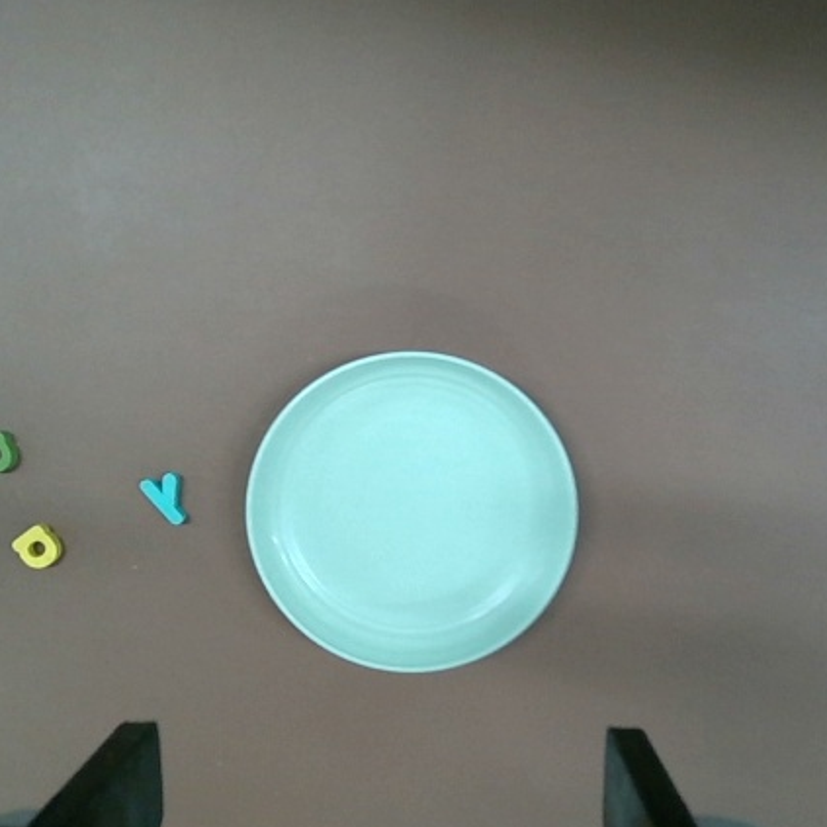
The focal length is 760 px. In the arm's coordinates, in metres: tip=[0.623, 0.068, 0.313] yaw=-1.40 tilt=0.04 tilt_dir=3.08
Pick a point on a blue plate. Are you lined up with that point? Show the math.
Blue plate: at (415, 493)
Spot straight below the gripper: (421, 487)
Error right in the picture ≈ -0.004 m
Error up in the picture ≈ -0.003 m
Picture right, in the arm's axes = (cos(yaw), sin(yaw)) = (cos(-1.40), sin(-1.40)) = (0.170, -0.985)
Picture up, in the arm's axes = (-sin(yaw), cos(yaw)) = (0.985, 0.170)
Move = error right × picture right + error up × picture up = -0.004 × (0.170, -0.985) + (-0.003) × (0.985, 0.170) = (-0.004, 0.003) m
Target = tip + move = (0.623, 0.068) + (-0.004, 0.003) = (0.619, 0.071) m
Distance to move = √((-0.004)² + 0.003²) = 0.005 m
Lined up (within 0.02 m)? 0.005 < 0.02, so yes
